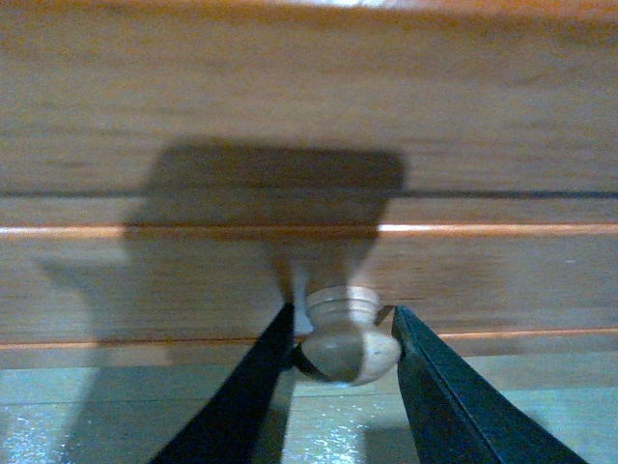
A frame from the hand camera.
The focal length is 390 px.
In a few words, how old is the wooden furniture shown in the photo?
Cannot be determined from the photo
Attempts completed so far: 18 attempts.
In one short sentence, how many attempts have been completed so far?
A total of 18 attempts have been completed so far.
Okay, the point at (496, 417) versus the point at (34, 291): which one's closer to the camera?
The point at (496, 417)
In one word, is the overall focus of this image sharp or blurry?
Blurry
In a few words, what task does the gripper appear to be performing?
Grasping a knob on wooden furniture
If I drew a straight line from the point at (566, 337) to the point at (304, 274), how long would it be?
Approx. 9.6 centimetres
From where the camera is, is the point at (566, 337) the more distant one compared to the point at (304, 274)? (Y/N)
Y
